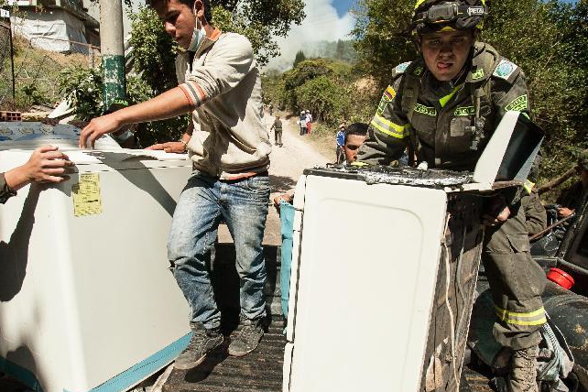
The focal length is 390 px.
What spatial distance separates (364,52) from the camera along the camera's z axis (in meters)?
14.3

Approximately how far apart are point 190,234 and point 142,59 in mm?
3492

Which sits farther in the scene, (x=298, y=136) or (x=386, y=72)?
(x=298, y=136)

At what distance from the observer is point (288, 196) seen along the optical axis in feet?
9.95

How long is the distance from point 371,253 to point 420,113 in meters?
0.99

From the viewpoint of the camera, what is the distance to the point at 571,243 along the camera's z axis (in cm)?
253

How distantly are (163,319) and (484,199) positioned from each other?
74.3 inches

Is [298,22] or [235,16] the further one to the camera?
[298,22]

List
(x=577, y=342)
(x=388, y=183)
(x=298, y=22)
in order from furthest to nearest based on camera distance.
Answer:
(x=298, y=22)
(x=577, y=342)
(x=388, y=183)

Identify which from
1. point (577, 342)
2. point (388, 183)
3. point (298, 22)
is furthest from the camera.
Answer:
point (298, 22)

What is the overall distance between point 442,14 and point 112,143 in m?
1.90

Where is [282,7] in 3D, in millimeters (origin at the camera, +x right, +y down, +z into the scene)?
(-282, -4373, 9414)

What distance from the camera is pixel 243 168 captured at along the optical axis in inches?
90.5

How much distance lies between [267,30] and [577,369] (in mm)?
9009

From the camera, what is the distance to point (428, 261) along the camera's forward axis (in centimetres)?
137

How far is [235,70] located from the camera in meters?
2.09

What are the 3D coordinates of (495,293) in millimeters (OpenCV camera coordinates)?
(1057, 517, 2105)

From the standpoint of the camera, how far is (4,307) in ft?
6.72

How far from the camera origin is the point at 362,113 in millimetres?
20712

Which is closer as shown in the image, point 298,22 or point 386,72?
point 298,22

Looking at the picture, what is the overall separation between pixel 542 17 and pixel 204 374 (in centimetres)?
1361

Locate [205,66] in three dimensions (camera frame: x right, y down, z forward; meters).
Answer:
(-0.45, -0.66, 2.02)

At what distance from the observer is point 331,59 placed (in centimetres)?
5678
